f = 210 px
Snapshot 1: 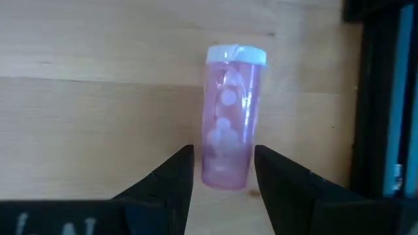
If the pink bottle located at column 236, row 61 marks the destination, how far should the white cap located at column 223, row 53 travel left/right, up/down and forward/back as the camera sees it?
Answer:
right by 5 mm, down by 4 mm, back by 1 mm
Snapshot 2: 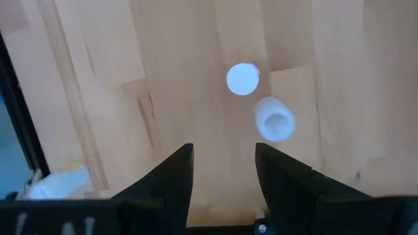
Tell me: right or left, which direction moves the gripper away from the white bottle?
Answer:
left
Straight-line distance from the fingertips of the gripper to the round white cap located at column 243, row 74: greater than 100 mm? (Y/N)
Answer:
N
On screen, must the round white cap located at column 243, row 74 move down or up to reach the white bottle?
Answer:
down
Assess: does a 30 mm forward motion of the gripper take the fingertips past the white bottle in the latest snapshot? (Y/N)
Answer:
N
